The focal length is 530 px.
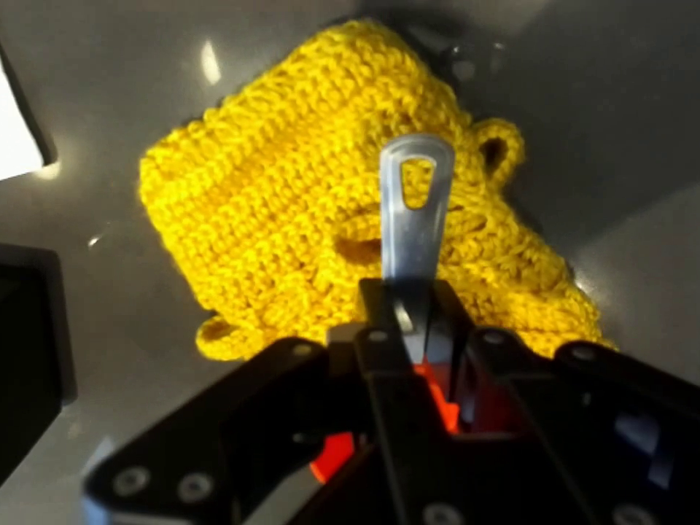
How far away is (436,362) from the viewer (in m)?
0.15

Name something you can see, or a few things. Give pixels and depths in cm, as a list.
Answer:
- metal handle (416,232): 14.6 cm

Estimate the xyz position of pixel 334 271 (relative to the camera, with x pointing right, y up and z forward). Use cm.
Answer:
(-0.7, -0.4, 21.9)

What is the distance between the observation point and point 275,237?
0.24m

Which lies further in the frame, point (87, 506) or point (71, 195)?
point (71, 195)

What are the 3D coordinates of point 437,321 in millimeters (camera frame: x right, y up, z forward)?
(25, -17, 153)

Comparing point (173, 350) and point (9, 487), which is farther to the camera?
point (9, 487)

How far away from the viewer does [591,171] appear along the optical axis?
0.24 metres

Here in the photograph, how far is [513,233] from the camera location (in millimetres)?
220

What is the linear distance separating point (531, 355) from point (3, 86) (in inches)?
9.96

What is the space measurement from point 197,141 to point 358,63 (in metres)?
0.08

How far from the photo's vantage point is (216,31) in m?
0.23

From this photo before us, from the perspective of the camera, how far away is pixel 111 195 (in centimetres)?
26.0

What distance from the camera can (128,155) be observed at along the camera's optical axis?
25.1 cm

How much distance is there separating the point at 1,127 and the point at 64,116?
3.2 centimetres

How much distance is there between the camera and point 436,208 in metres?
0.14

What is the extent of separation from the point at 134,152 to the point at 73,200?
0.148 ft

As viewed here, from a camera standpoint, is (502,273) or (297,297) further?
(297,297)
